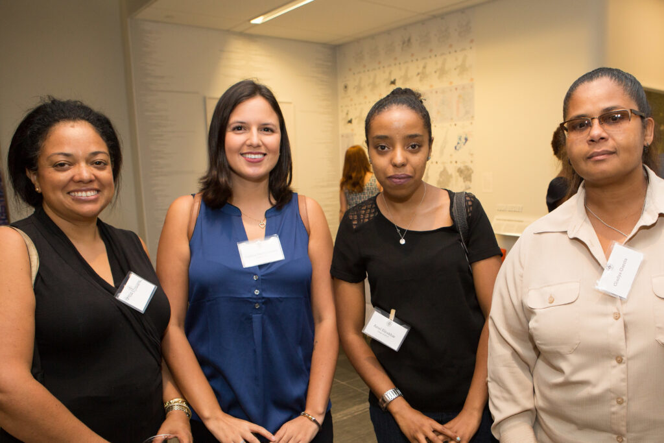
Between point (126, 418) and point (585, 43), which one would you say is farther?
point (585, 43)

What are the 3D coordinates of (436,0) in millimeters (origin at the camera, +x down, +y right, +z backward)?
(-2065, 975, -4426)

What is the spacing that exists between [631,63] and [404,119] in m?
3.46

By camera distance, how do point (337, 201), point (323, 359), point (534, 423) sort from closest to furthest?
point (534, 423) → point (323, 359) → point (337, 201)

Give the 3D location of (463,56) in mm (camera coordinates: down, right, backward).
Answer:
(-1663, 1327, -4750)

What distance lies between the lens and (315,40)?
5895 millimetres

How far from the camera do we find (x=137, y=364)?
1.35 metres

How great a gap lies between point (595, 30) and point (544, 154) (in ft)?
3.39

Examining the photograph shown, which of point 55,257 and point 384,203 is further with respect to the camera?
point 384,203

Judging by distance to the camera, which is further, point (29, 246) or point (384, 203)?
point (384, 203)

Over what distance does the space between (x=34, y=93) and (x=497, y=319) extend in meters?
4.77

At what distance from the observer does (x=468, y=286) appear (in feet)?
4.89

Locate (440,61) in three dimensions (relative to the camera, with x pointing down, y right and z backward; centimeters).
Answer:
(-168, 114, -497)

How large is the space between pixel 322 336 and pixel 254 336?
0.78ft

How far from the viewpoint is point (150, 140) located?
4.87 meters

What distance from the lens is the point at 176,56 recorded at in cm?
495

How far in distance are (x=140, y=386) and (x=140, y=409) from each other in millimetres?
70

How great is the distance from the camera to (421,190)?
1581 millimetres

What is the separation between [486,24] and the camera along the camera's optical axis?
4520 mm

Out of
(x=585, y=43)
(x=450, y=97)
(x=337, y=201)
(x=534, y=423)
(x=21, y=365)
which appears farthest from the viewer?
(x=337, y=201)

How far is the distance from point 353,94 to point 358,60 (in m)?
0.41

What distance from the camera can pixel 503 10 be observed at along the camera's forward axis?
436 cm

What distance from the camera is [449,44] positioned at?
4859 mm
